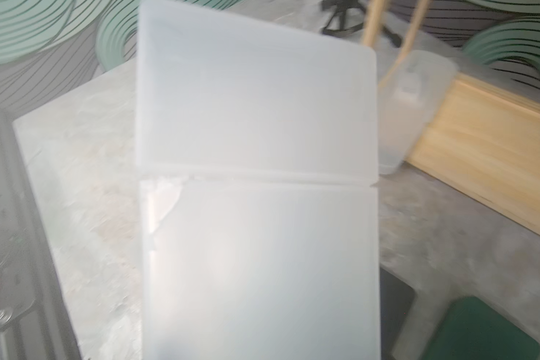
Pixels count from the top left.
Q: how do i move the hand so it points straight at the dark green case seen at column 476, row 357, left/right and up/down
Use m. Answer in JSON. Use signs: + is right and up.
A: {"right_m": 0.193, "up_m": -0.125}
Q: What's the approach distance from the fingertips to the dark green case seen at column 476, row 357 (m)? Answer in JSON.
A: {"answer_m": 0.084}
